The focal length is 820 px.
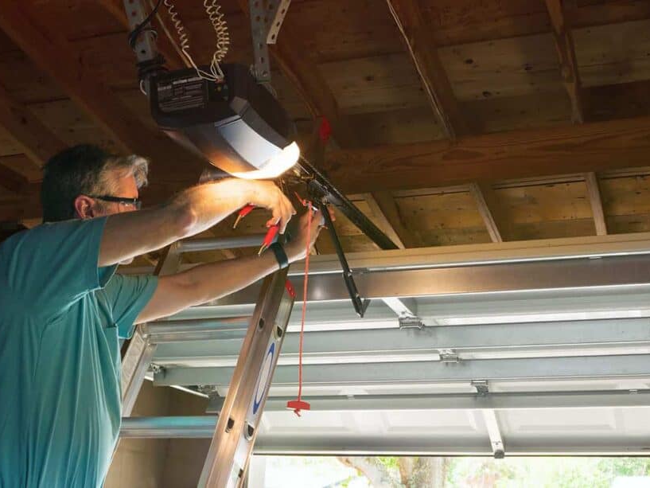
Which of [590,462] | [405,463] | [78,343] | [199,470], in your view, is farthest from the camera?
[590,462]

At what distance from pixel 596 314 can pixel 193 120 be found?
1905mm

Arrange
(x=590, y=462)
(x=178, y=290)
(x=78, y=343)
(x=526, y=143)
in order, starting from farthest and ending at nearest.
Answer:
(x=590, y=462) > (x=526, y=143) > (x=178, y=290) > (x=78, y=343)

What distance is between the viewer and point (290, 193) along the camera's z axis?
2.50 meters

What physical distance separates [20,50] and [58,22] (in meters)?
0.23

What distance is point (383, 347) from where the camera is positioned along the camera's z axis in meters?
3.38

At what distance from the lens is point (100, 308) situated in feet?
6.55

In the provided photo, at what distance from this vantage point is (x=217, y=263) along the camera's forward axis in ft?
7.71

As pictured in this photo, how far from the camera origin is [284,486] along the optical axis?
604 inches

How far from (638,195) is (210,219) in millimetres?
2407

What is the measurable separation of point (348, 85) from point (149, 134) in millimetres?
817

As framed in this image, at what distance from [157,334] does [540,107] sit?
65.4 inches

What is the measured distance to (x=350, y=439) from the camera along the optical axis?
4.52 m

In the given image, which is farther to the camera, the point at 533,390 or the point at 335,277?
the point at 533,390

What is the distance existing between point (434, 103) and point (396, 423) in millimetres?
2128

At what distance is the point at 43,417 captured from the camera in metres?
1.67

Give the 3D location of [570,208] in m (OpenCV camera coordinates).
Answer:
(1.12, -0.16, 3.73)

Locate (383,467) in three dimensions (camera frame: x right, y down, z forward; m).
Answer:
(0.88, 3.39, 12.39)

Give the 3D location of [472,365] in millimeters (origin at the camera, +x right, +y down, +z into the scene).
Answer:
(641, 524, 3535)

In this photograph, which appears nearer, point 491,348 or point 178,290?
point 178,290

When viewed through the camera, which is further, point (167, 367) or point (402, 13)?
point (167, 367)

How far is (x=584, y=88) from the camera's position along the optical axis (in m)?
3.03

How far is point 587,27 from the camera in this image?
8.97 feet
